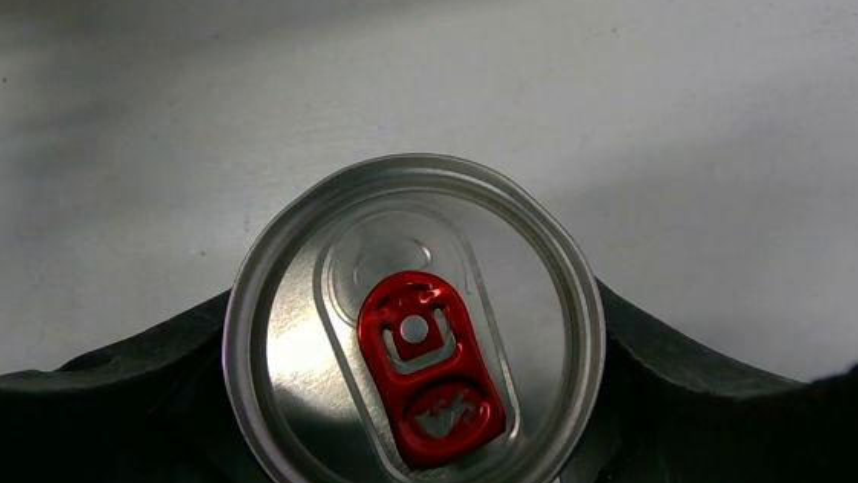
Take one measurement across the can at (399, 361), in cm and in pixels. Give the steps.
Actual size ≈ 5.2 cm
Endpoints: (269, 473), (559, 225)
Size in the image = √((559 − 269)² + (473 − 225)²) = 382 px
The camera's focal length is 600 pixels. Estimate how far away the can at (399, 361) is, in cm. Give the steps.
Depth = focal length × actual size ÷ size in the image = 600 × 5.2 ÷ 382 = 8.2 cm
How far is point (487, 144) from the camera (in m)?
0.269
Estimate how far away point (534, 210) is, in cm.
9.0
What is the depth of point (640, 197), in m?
0.252
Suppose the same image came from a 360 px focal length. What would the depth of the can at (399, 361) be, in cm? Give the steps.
Depth = focal length × actual size ÷ size in the image = 360 × 5.2 ÷ 382 = 4.9 cm
